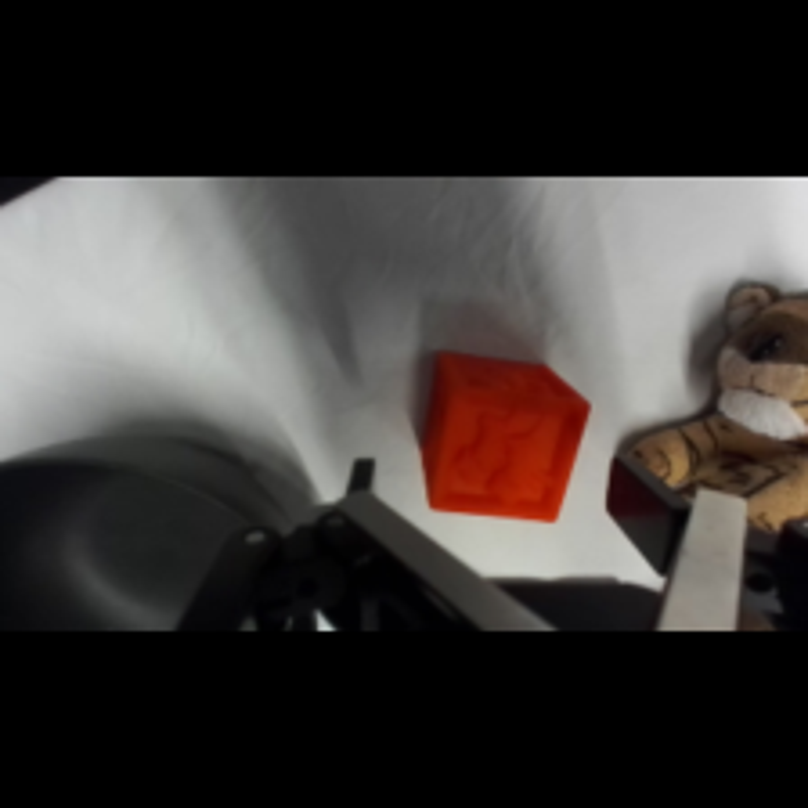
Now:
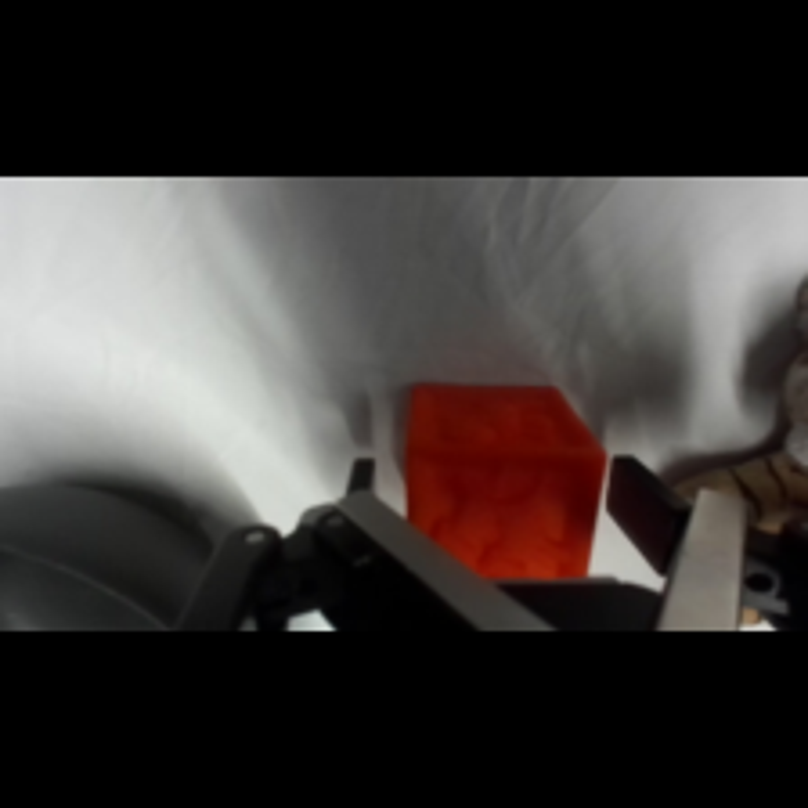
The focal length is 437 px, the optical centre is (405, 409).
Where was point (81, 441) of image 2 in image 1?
[156, 404]
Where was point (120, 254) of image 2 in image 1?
[211, 246]
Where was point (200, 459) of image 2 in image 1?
[260, 420]
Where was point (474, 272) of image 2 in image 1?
[496, 272]
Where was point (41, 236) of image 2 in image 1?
[143, 228]
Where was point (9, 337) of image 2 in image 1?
[102, 312]
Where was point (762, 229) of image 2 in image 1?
[704, 249]
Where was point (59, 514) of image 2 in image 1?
[166, 456]
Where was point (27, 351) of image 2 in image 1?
[117, 325]
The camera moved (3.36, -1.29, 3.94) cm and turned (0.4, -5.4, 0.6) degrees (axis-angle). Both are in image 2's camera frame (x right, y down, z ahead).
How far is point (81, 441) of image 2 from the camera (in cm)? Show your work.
Same point in image 1: (156, 404)
Lens distortion: small
With the camera's turn undone = (156, 404) rotated by (-0.4, 5.4, -0.6) degrees = (208, 409)
Shift in x = 208 − 81 = 127 px
Pixels from centre = 208 − 405 = -197 px
Depth = (focal length × move right − pixels from centre × move ahead) / shift = (437 × 3.36 − (-197) × 3.94) / 127 = (1468.32 − (-776.18)) / 127 = 2244.5 / 127 = 17.7 cm
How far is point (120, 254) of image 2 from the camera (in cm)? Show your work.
Same point in image 1: (211, 246)
Lens distortion: small
With the camera's turn undone = (211, 246) rotated by (-0.4, 5.4, -0.6) degrees = (257, 257)
Shift in x = 257 − 120 = 137 px
Pixels from centre = 257 − 405 = -148 px
Depth = (focal length × move right − pixels from centre × move ahead) / shift = (437 × 3.36 − (-148) × 3.94) / 137 = (1468.32 − (-583.12)) / 137 = 2051.44 / 137 = 15.0 cm
